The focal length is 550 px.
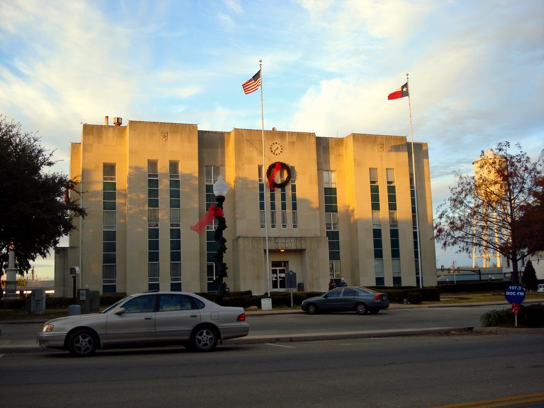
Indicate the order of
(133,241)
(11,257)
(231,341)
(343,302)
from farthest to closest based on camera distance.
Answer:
1. (133,241)
2. (11,257)
3. (343,302)
4. (231,341)

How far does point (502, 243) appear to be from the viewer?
4288 cm

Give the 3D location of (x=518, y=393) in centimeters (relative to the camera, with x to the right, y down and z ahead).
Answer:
(375, 288, 837)

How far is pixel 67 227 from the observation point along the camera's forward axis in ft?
101

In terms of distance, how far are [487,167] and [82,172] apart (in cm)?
3319

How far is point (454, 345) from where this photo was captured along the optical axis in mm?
14117

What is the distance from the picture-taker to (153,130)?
47719 millimetres

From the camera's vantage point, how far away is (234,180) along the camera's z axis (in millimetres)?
48812

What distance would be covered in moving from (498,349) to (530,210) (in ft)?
94.1

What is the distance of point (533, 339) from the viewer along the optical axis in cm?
1484

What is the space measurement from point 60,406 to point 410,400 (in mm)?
4986

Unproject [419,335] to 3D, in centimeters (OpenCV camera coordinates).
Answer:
(463, 413, 1727)

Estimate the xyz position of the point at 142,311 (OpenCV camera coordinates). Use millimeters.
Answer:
(-3033, 2512, 12844)

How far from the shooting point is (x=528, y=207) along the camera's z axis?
3919 centimetres

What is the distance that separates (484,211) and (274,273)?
18.6 meters

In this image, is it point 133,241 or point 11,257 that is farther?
point 133,241

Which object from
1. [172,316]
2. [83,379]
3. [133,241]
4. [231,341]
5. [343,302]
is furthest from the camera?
[133,241]

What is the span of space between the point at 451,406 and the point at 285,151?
43713mm

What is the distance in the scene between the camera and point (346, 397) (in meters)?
8.20

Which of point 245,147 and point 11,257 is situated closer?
point 11,257

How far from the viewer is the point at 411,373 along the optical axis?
10094mm

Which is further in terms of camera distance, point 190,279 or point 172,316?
point 190,279

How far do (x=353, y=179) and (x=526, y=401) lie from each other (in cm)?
4460
